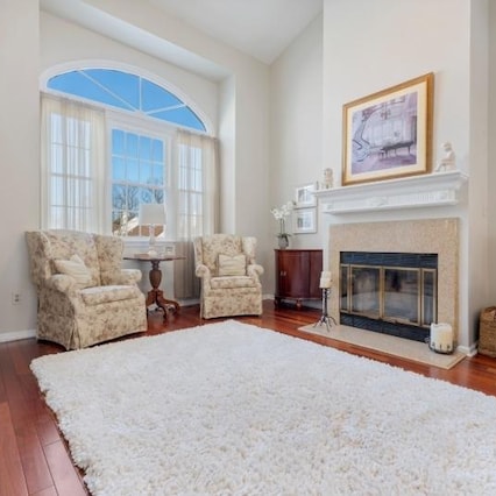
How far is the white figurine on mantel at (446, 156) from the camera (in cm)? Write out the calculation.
Opposite edges: (448, 141), (439, 172)
Real span ~ 27.2 cm
Span in pixels = sqrt((448 - 439)**2 + (172 - 141)**2) = 32 px
Focal length ~ 330 px
Distance from the camera = focal length * real span / span in pixels = 330 * 27.2 / 32 = 280.5 cm
